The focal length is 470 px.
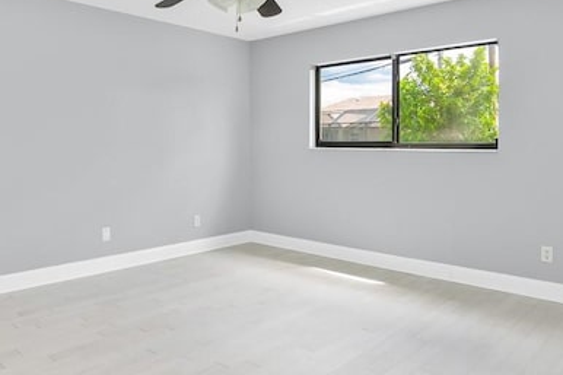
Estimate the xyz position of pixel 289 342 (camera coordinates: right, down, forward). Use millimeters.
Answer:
(35, 899, 2891)

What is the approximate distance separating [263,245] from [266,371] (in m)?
3.05

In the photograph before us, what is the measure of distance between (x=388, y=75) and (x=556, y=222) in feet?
6.30

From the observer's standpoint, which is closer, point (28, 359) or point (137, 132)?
point (28, 359)

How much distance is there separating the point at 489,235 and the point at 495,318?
881mm

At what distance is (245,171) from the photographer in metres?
5.69

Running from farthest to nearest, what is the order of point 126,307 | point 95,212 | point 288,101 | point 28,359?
point 288,101 → point 95,212 → point 126,307 → point 28,359

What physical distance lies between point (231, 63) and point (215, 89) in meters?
0.42

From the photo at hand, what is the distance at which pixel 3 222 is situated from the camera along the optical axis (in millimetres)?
3568

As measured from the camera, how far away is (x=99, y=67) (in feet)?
13.5

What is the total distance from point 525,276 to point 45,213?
3.87 meters

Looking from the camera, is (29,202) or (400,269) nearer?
(29,202)

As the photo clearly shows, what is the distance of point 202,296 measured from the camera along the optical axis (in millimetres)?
3646

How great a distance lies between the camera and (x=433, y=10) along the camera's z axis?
4223 mm

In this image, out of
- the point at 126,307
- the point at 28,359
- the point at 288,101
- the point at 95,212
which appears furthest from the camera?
the point at 288,101

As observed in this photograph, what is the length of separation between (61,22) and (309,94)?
260cm

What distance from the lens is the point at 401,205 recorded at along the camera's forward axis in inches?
180

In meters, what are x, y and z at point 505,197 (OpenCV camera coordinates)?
(1.76, 0.07, 4.00)

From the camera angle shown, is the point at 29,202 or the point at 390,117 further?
the point at 390,117

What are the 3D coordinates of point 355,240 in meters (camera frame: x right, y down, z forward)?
(0.72, 0.51, 4.91)

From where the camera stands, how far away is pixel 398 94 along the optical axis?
465cm

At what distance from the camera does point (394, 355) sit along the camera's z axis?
2774 mm

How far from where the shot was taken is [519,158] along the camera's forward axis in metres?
3.91
